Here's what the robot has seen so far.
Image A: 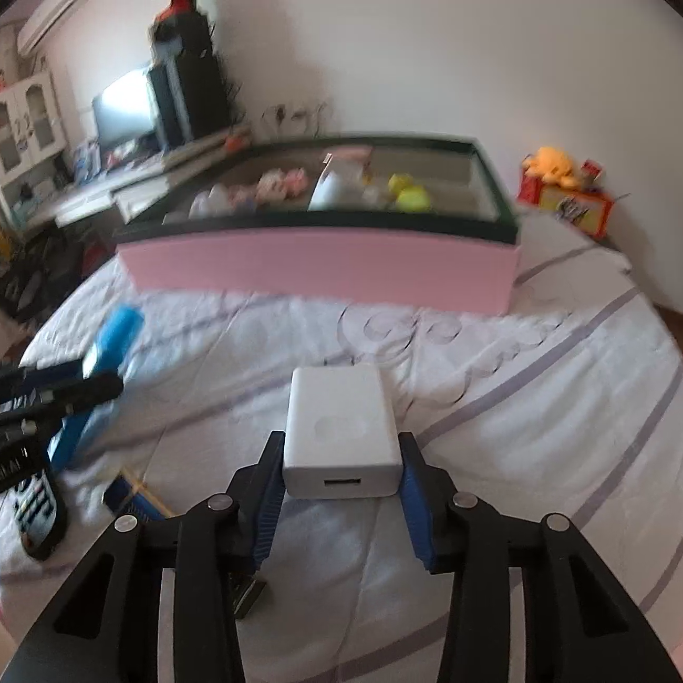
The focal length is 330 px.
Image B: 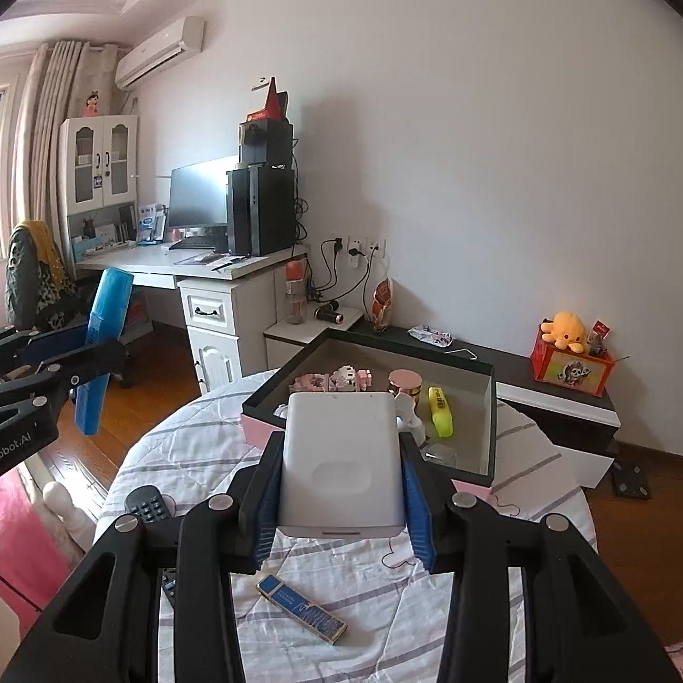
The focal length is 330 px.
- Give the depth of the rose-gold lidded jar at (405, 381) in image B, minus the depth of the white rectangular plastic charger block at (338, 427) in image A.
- 29.8 centimetres
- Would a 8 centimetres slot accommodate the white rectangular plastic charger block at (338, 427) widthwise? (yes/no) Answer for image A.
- yes
